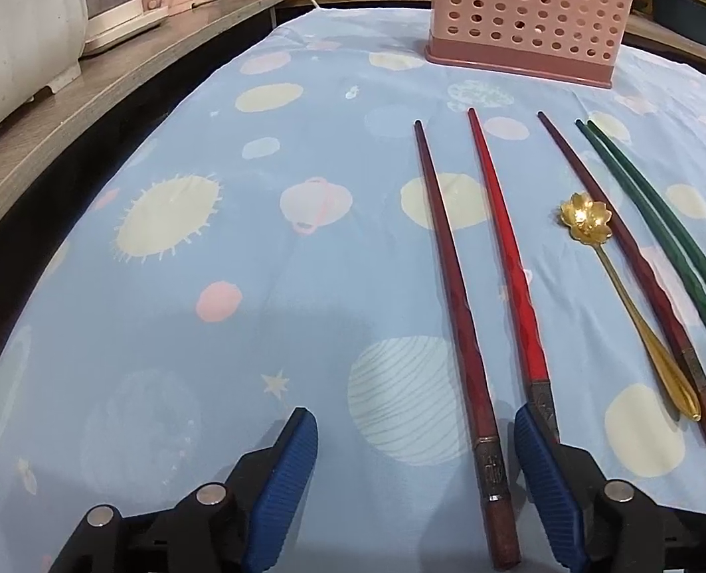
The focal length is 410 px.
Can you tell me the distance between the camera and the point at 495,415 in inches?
4.71

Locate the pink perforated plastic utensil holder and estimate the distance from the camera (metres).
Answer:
[523, 0], 0.262 metres

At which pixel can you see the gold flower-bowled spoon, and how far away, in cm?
(624, 299), 14.3 cm

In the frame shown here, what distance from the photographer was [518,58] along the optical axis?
0.997ft

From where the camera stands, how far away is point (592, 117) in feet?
0.823

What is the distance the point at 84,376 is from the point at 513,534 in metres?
0.170

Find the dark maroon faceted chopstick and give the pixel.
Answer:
(466, 332)

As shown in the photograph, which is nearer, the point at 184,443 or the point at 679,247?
the point at 184,443

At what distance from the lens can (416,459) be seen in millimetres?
113

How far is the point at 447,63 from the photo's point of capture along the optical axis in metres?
0.318

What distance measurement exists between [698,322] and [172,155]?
12.36 inches

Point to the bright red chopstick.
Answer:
(509, 272)

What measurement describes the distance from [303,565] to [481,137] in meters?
0.233

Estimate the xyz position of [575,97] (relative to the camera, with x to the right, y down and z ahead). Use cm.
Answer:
(17.6, -16.0, 27.3)

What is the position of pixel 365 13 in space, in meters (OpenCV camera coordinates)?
(0.003, -0.379, 0.478)

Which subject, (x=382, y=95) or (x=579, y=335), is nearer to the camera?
(x=579, y=335)

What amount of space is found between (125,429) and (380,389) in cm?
9.6

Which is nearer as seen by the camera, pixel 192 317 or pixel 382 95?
pixel 192 317

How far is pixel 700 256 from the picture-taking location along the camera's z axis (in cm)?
15.2

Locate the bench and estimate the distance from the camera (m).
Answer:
(180,299), 0.164 m

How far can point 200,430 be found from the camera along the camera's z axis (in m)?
0.126

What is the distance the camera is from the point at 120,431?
0.127m
